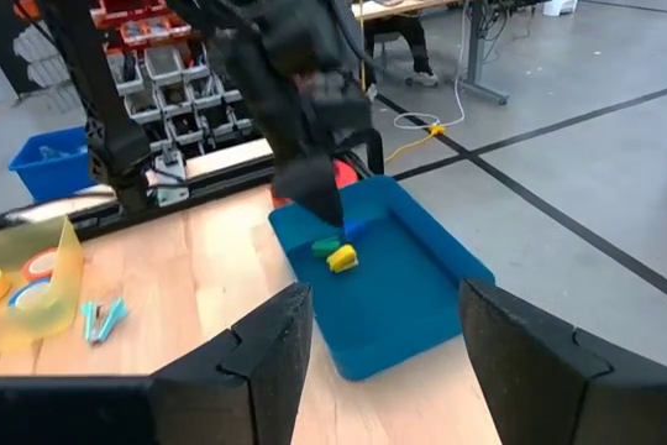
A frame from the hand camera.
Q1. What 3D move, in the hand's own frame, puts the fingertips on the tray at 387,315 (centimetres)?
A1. right 3.7; down 21.0; forward 30.7

